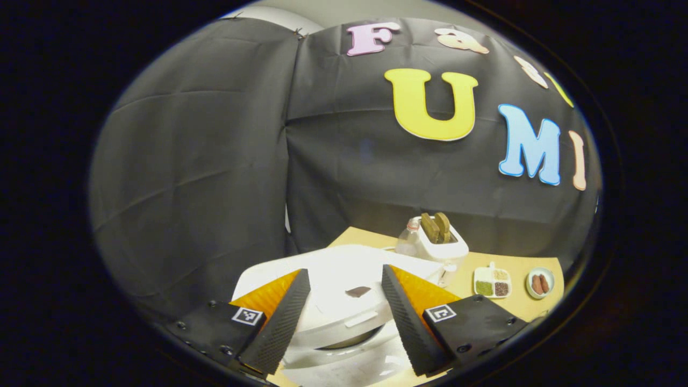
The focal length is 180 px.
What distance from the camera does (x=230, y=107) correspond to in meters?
0.509

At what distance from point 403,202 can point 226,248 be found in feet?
2.621

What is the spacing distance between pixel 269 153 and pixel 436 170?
0.724m

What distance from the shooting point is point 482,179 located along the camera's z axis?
1.508 ft

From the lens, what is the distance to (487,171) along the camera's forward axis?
17.44 inches

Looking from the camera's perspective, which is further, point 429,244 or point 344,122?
point 344,122

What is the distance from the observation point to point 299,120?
0.735m

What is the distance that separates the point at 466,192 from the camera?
503mm

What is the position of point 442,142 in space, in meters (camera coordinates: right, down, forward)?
(0.343, -0.207, 0.505)

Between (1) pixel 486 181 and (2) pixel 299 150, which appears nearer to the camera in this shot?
(1) pixel 486 181

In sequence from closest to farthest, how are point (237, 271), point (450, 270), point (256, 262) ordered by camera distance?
point (450, 270), point (237, 271), point (256, 262)

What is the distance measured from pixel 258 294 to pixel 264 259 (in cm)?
86.1

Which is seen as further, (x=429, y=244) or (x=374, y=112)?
(x=374, y=112)

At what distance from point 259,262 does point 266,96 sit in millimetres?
958

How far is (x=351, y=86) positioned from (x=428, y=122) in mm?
354

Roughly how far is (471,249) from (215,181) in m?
1.079

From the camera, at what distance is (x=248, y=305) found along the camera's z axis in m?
0.074

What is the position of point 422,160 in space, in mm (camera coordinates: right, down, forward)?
(280, -138, 561)

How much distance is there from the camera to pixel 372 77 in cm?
53.1

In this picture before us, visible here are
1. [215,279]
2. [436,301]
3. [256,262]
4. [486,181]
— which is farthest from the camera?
[256,262]

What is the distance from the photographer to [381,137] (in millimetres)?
604

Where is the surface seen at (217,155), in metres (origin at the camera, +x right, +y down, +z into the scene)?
(-0.503, -0.177, 0.529)

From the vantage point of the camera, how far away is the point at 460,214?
53.0 cm
